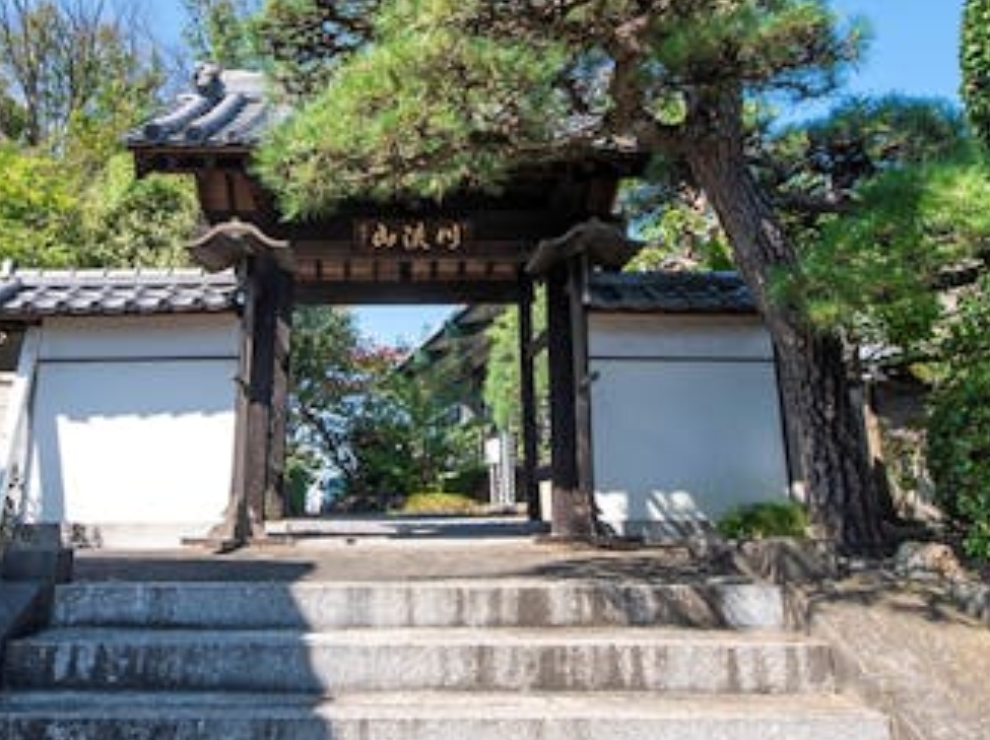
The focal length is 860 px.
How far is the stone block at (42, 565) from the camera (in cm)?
427.3
